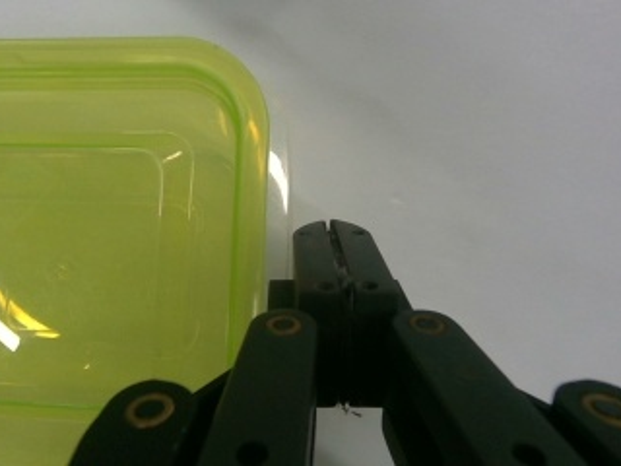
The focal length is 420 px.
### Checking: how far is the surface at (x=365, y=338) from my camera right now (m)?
0.078 m

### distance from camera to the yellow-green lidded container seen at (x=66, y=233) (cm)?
13.5 cm

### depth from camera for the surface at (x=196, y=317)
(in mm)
130 mm

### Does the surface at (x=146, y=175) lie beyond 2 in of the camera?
Yep

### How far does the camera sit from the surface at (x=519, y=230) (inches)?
5.6 in

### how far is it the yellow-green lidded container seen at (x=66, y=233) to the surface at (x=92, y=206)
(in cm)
1.2 cm

